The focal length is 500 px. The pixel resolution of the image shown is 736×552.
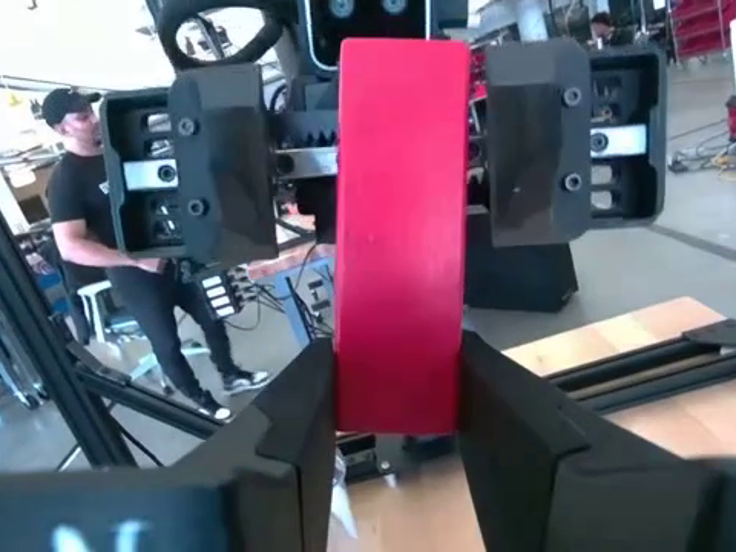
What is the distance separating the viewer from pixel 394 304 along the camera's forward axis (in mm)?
98

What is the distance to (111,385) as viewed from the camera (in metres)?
0.53

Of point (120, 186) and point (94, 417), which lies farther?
point (94, 417)

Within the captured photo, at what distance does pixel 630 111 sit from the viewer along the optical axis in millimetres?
166

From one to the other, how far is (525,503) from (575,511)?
0.01 m

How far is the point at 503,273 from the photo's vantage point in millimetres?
2522

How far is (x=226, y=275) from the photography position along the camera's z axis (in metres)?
1.87

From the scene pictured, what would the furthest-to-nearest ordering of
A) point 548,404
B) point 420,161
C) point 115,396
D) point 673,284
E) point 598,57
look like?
point 673,284 > point 115,396 > point 598,57 > point 420,161 > point 548,404

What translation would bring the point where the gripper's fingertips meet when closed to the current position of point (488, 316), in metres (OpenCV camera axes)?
(0.617, 0.192, 2.505)

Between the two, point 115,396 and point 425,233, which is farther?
point 115,396

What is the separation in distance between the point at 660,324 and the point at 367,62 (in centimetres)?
68.9

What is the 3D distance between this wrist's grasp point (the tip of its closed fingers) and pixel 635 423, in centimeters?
51.5

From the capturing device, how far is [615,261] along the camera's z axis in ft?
9.30

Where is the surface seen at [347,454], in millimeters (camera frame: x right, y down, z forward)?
(-25, 213, 593)

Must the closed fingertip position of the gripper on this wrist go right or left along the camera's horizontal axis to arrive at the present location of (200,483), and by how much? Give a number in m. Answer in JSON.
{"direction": "left", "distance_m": 0.018}

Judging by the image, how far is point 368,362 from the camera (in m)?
0.10

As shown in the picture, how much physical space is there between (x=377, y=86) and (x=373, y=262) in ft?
0.11

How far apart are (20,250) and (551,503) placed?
583mm

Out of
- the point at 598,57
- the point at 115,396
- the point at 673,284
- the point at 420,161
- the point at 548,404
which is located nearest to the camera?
the point at 548,404

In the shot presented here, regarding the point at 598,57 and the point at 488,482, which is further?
the point at 598,57

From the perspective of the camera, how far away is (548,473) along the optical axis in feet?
0.20

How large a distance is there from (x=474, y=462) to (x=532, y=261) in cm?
245.4

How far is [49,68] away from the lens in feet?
12.39

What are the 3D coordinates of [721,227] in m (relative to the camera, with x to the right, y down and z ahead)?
(1.970, -0.270, 2.821)

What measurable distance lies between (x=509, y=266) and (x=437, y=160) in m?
2.48

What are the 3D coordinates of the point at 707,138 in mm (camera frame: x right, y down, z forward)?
(2840, -1149, 4223)

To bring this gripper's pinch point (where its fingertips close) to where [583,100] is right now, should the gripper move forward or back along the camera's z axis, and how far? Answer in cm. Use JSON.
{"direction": "forward", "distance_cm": 3.3}
